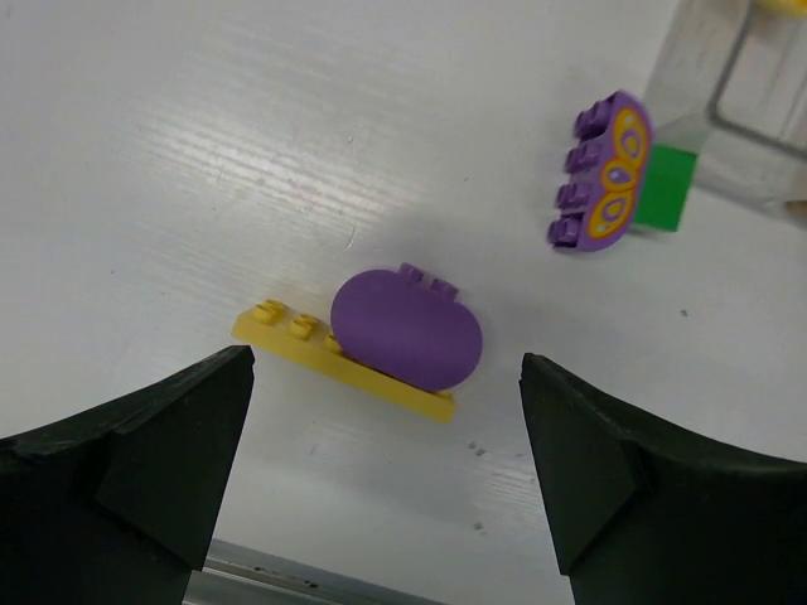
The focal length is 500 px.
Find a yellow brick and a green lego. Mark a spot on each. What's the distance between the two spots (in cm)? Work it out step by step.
Yellow brick: at (300, 339), depth ≈ 19.9 cm
Green lego: at (671, 169), depth ≈ 19.2 cm
Difference across the image ≈ 16.1 cm
Depth difference = 19.9 − 19.2 = 0.7 cm
Distance = √(difference across the image² + depth difference²) = √(16.1² + 0.7²) = 16.1 cm
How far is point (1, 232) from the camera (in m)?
0.218
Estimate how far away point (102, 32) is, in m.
0.208
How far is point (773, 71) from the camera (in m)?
0.218
